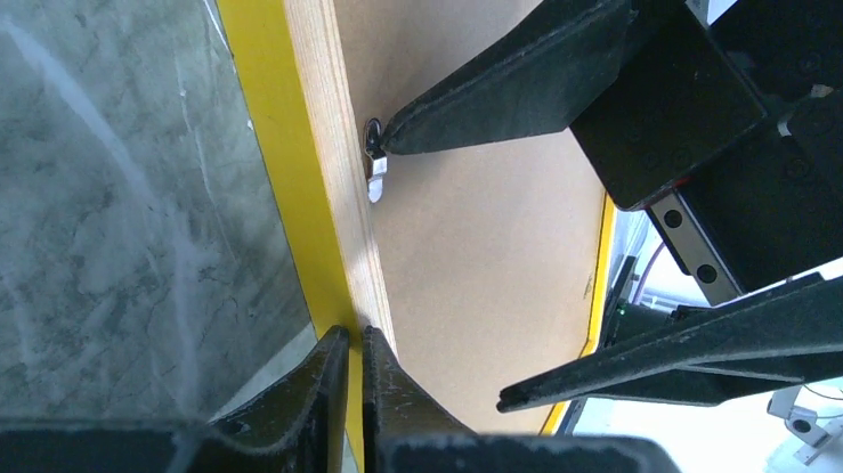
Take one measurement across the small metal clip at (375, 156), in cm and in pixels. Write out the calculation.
Actual span ≈ 2.5 cm
Edges: (372, 118), (379, 198)
Apparent span = √((379 - 372)² + (198 - 118)²) = 80 px
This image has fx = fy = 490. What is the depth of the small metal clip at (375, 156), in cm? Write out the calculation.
Depth = focal length · actual span / apparent span = 490 · 2.5 / 80 = 15.3 cm
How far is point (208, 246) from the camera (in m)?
0.118
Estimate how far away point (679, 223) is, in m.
0.156
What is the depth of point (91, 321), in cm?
10.0
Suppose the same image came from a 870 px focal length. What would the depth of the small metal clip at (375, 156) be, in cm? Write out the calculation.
Depth = focal length · actual span / apparent span = 870 · 2.5 / 80 = 27.2 cm
